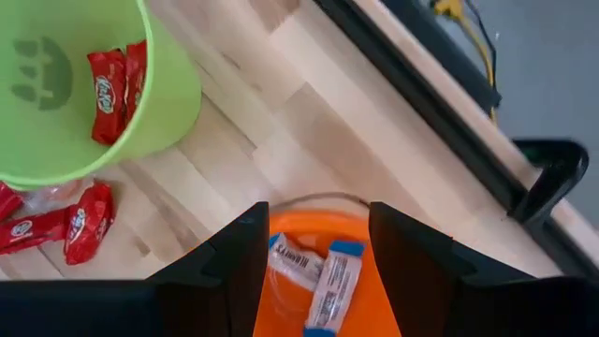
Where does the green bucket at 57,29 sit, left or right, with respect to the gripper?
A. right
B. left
B
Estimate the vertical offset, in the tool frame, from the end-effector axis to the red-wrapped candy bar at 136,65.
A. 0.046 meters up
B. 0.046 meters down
A
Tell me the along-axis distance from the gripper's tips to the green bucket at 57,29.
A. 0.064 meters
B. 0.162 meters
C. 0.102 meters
B
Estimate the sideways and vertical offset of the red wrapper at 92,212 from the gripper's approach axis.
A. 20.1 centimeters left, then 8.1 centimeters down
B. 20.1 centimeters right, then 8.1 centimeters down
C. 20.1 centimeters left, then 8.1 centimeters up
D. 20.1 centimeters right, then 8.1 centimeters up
A
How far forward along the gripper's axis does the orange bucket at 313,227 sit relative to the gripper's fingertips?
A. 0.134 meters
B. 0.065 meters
A
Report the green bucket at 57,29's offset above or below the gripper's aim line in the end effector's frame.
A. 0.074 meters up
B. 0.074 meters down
A
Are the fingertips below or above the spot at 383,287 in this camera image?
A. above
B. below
A
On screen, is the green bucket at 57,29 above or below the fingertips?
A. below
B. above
B
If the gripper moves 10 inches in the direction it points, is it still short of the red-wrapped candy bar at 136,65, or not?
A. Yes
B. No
B
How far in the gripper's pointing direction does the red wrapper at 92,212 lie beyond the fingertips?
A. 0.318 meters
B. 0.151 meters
B
